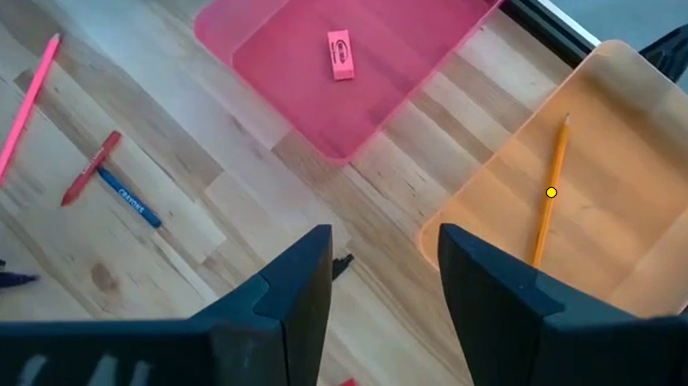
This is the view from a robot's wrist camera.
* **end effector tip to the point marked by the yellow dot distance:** 0.315 meters
